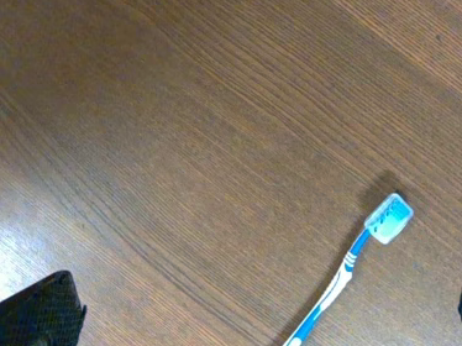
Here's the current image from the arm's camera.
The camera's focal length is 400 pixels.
Question: Give the straight-line distance between the toothbrush and the tool tip.
a) 105.1 cm
b) 50.2 cm
c) 23.9 cm
Answer: c

